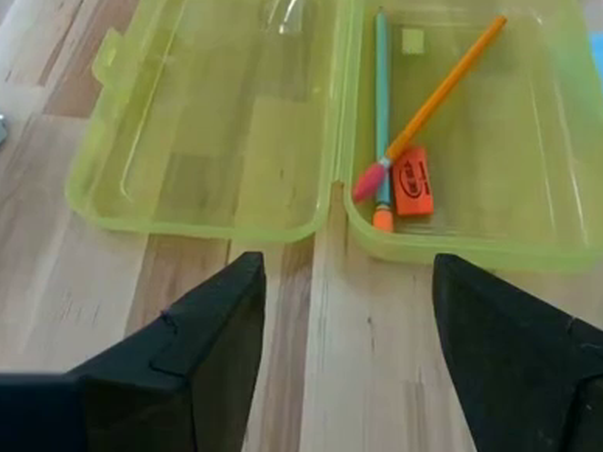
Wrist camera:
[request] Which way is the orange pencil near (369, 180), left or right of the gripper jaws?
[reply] Confirmed: right.
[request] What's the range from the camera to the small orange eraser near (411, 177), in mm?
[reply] The small orange eraser near (411, 177) sits about 286 millimetres away.
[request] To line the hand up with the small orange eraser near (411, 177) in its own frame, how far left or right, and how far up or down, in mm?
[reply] The sideways and vertical offset from the gripper's axis to the small orange eraser near (411, 177) is 45 millimetres to the right and 35 millimetres down.
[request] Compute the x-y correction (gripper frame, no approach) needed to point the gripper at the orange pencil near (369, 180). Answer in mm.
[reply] The sideways and vertical offset from the gripper's axis to the orange pencil near (369, 180) is 20 millimetres to the right and 34 millimetres down.
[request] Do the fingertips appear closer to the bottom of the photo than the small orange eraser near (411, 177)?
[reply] Yes.
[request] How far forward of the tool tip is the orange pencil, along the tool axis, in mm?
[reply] 166 millimetres.
